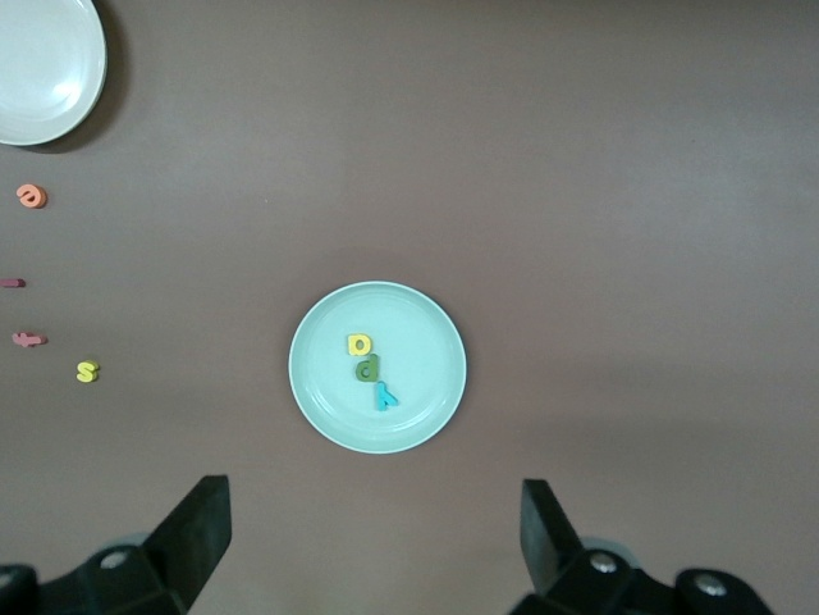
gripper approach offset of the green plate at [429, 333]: 40.1 centimetres
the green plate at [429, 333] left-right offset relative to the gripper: 3.3 centimetres to the right
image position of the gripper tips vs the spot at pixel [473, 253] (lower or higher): lower
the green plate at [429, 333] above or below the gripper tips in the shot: above
